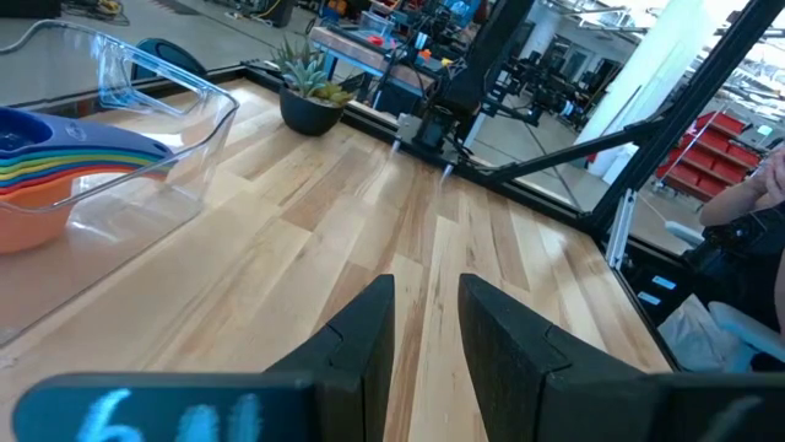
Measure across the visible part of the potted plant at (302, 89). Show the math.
Physical size ≈ 13.4 cm
Edge pixels: (276, 57), (332, 125)
Size in the image = √((332 − 276)² + (125 − 57)²) = 88 px
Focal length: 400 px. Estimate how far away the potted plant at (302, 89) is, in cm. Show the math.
Distance = focal length × physical size ÷ size in the image = 400 × 13.4 ÷ 88 = 60.9 cm
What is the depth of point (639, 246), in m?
0.800
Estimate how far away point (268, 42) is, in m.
4.520
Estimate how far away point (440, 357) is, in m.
0.337
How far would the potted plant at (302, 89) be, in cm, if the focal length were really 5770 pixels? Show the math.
Distance = focal length × physical size ÷ size in the image = 5770 × 13.4 ÷ 88 = 878.6 cm
